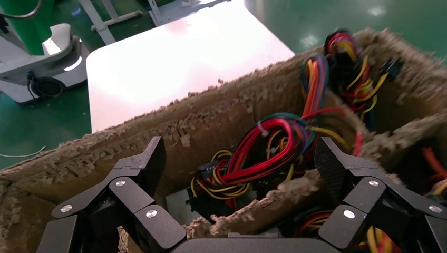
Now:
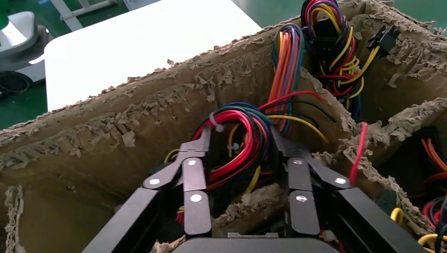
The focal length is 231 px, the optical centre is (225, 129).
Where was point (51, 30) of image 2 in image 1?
[83, 39]
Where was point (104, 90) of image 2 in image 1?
[171, 102]
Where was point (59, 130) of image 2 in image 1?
[137, 132]
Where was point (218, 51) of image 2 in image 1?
[258, 75]
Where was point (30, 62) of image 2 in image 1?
[65, 69]
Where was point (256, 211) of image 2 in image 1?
[289, 196]
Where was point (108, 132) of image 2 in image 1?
[171, 134]
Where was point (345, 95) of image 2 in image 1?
[360, 109]
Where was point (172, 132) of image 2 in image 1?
[216, 135]
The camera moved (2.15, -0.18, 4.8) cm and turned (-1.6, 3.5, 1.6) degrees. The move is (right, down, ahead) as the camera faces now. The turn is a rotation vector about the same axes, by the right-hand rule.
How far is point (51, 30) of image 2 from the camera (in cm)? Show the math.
Same point in image 1: (83, 39)
Lens distortion: small
With the camera's turn undone = (83, 39) rotated by (1.6, -3.5, -1.6) degrees = (58, 32)
Shift in x = 58 − 51 = 7 px, too small to triangulate
Depth by eye ≈ 196.4 cm
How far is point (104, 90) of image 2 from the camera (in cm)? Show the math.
Same point in image 1: (171, 102)
Lens distortion: small
With the camera's turn undone = (171, 102) rotated by (1.6, -3.5, -1.6) degrees = (155, 97)
Shift in x = 155 − 104 = 51 px
Pixels from centre = 155 − 225 = -70 px
Depth = (focal length × move right − pixels from centre × move ahead) / shift = (231 × 2.15 − (-70) × 4.8) / 51 = (496.65 − (-336)) / 51 = 832.65 / 51 = 16.3 cm
